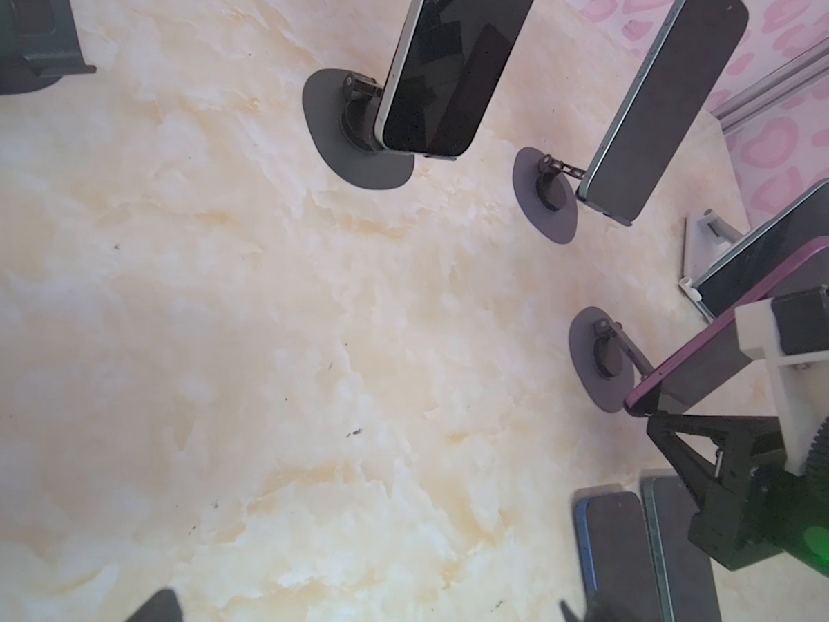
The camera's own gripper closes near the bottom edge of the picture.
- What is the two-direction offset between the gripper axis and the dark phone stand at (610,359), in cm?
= 20.2 to the right, 9.4 down
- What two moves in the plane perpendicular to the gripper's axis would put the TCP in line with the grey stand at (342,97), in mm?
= 19 to the left, 91 up
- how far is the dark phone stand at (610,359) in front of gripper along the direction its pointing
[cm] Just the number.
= 28.6
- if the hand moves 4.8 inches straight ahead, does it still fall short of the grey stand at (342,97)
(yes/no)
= Yes
